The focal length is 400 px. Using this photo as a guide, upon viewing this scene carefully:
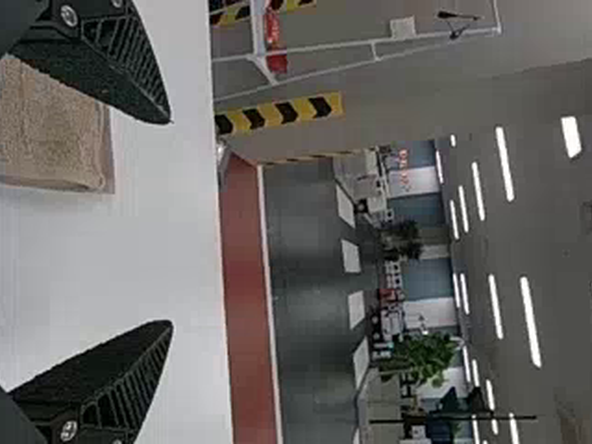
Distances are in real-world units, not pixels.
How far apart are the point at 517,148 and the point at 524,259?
161.4 centimetres

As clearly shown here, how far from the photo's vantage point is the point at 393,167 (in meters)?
9.71

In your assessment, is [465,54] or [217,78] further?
[217,78]

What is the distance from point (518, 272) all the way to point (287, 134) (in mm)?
5071

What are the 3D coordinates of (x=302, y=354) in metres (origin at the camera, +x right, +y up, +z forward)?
(0.064, -1.185, 3.607)

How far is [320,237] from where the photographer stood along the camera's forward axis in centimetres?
500.9

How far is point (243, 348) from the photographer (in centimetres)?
246.6

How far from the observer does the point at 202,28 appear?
548 mm

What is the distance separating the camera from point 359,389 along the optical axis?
6.33m

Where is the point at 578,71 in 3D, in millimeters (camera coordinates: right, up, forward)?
(1406, 753, 1871)

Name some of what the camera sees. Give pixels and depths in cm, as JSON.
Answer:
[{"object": "towel", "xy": [52, 128], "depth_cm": 28.6}]

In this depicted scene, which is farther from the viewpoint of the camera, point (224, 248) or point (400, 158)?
point (400, 158)

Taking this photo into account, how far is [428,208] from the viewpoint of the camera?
9586mm

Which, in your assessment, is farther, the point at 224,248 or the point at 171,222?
the point at 224,248

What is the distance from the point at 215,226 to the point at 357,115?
1861 mm

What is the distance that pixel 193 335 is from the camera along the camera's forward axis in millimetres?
437

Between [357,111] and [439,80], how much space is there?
0.45 meters

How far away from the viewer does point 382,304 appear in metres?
9.97
